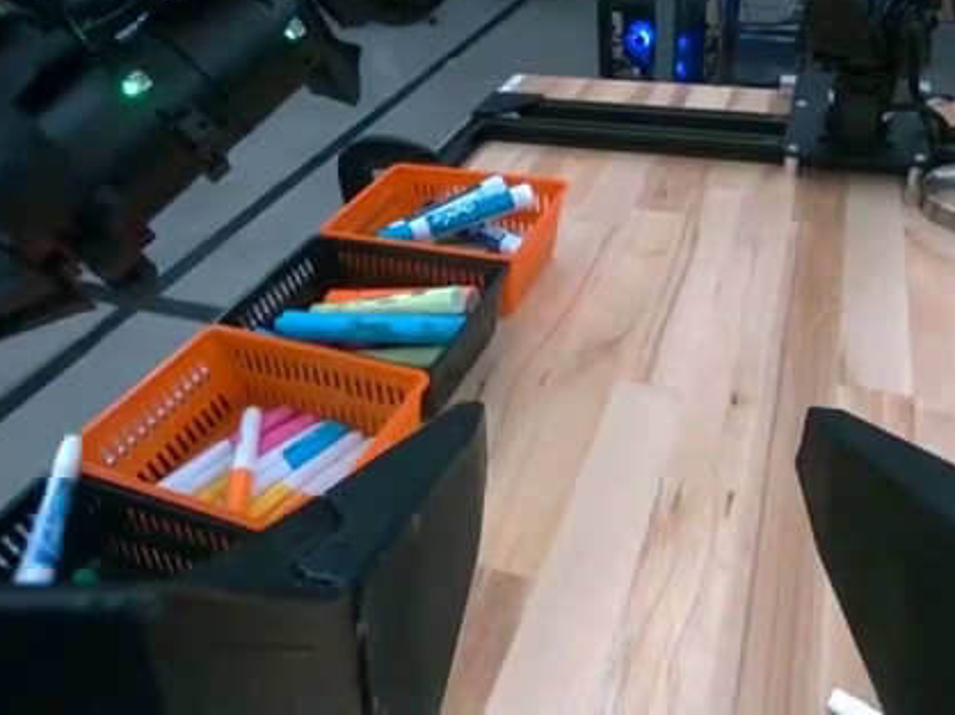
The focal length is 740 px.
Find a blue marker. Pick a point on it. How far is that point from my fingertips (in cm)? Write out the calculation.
Where the fingertips would meet: at (649, 439), depth ≈ 11.0 cm
Blue marker: at (330, 327), depth ≈ 45.1 cm
Ahead = object depth - fingertip depth = 45.1 - 11.0 = 34.1 cm
Right of the fingertips ≈ -16.3 cm
Down from the fingertips ≈ -0.9 cm
Straight-line distance = √(ahead² + right² + down²) = √(34.1² + (-16.3)² + (-0.9)²) = 37.8 cm
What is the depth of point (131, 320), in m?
2.024
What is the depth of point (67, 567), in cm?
35.5
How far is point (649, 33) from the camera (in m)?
2.345
